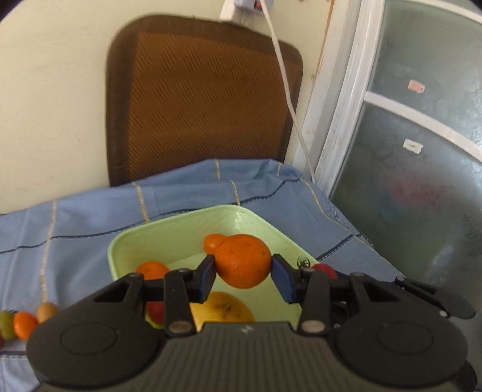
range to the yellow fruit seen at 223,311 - 5.6 inches.
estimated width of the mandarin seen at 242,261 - 1.4 inches.
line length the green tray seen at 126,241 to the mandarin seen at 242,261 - 5.2 inches.
